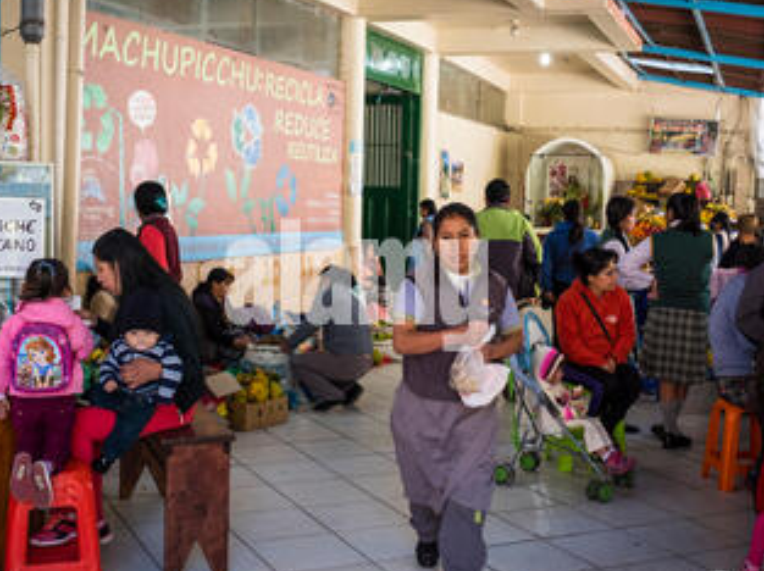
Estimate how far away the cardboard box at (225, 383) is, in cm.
678.3
